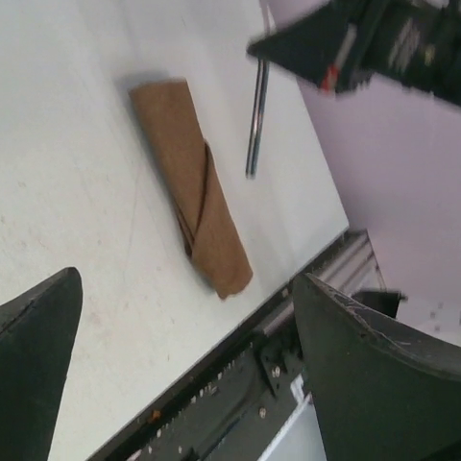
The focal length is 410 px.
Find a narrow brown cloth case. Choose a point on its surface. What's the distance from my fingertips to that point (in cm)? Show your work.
Where the fingertips would meet: pixel (186, 281), depth ≈ 14.9 cm
Narrow brown cloth case: pixel (161, 100), depth ≈ 45.4 cm
Forward = object depth − fingertip depth = 45.4 − 14.9 = 30.5 cm
Right of the fingertips ≈ -3.0 cm
Down from the fingertips ≈ -16.3 cm
Distance = √(forward² + right² + down²) = √(30.5² + (-3.0)² + (-16.3)²) = 34.7 cm
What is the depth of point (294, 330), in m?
0.571
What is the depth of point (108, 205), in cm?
42.2
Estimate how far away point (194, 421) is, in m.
0.441
